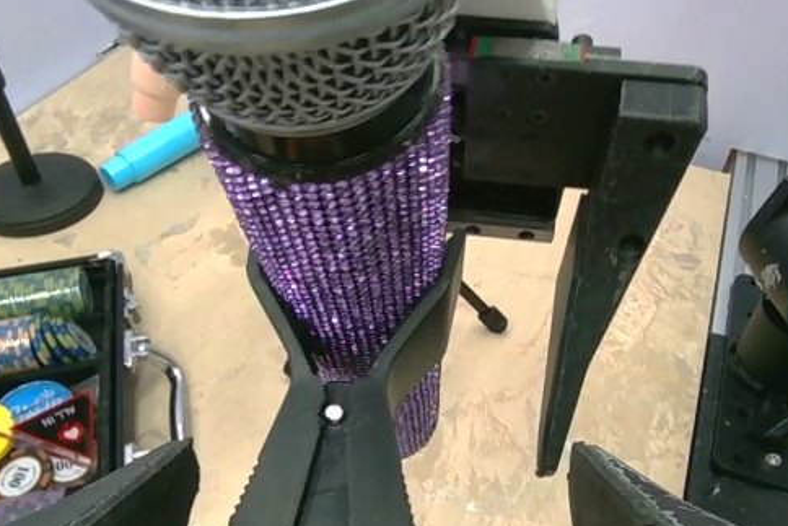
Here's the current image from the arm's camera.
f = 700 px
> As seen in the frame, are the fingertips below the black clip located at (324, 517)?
no
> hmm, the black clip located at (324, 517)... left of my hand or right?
left
